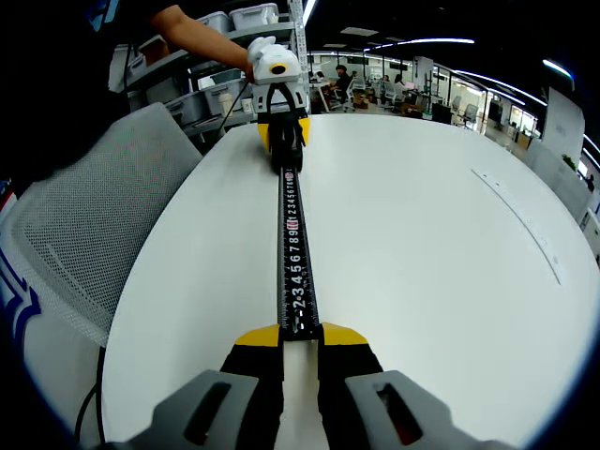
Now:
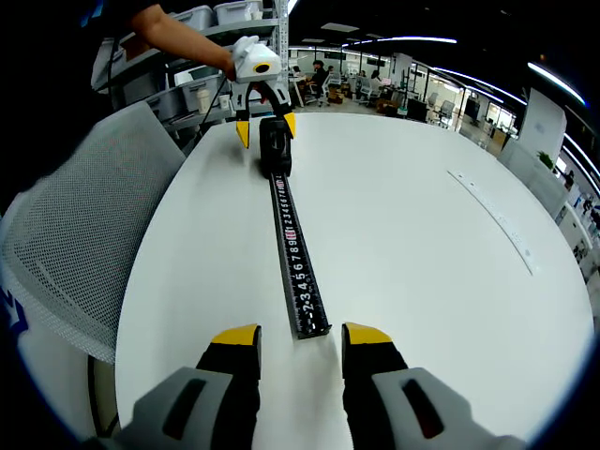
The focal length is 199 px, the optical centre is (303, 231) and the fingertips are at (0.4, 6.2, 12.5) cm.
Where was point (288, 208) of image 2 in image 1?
[294, 199]
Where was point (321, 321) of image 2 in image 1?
[311, 321]
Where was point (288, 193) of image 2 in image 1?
[296, 185]
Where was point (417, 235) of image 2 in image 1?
[436, 235]
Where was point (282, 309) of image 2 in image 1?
[274, 304]
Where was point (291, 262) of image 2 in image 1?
[287, 253]
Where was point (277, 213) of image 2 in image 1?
[281, 203]
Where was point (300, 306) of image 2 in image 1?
[290, 301]
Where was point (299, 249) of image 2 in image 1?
[299, 240]
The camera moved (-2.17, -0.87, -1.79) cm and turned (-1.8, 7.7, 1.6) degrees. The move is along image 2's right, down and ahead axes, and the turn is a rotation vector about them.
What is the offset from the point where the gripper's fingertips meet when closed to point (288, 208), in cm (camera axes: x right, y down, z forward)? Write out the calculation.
Same point in image 1: (294, 199)
Lens distortion: small
With the camera's turn undone = (294, 199) rotated by (1.8, -7.7, -1.6) degrees = (266, 193)
Shift in x = 266 - 288 = -22 px
Pixels from centre = 266 - 303 = -37 px
Depth = (focal length * move right - pixels from centre * move ahead) / shift = (199 * (-2.17) - (-37) * (-1.79)) / (-22) = (-431.83 - 66.23) / (-22) = -498.06 / (-22) = 22.6 cm
Right of the camera = (x - centre x) * depth / focal length = (288 - 303) * 22.6 / 199 = -1.7 cm
Down from the camera = (y - centre y) * depth / focal length = (208 - 231) * 22.6 / 199 = -2.6 cm
From the fingertips = (right, down, depth) - fingertips = (-1.7, -2.6, 22.6) - (0.4, 6.2, 12.5) = (-2.1, -8.8, 10.1) cm
Between the fingers? no
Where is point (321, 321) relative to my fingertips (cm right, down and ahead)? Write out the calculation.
Same point in image 1: (311, 321)
Lens distortion: small
With the camera's turn undone = (311, 321) rotated by (1.8, -7.7, -1.6) degrees = (287, 314)
Shift in x = 287 - 321 = -34 px
Pixels from centre = 287 - 303 = -16 px
Depth = (focal length * move right - pixels from centre * move ahead) / shift = (199 * (-2.17) - (-16) * (-1.79)) / (-34) = (-431.83 - 28.64) / (-34) = -460.47 / (-34) = 13.5 cm
Right of the camera ≈ 1.3 cm
Down from the camera ≈ 6.7 cm
From the fingertips = (right, down, depth) - fingertips = (1.3, 6.7, 13.5) - (0.4, 6.2, 12.5) = (0.9, 0.5, 1.0) cm
Between the fingers? maybe
